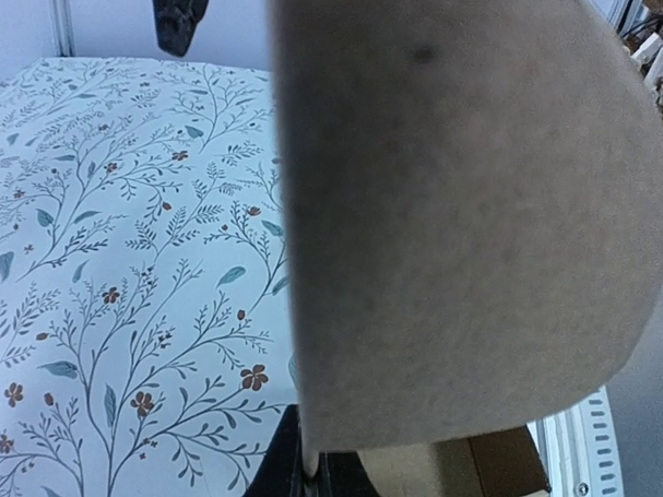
Query: Which side of the image is free of the flowered table cloth at column 128, row 352, right or left?
Result: right
Query: Which way should a virtual pan shift the view, right or left, so that the cardboard at column 494, row 464 drifts toward the edge?
Result: left
Query: To slide the flowered table cloth at column 128, row 352 away from the centre of the photo, which side of it should you push on, left or right?
Result: right
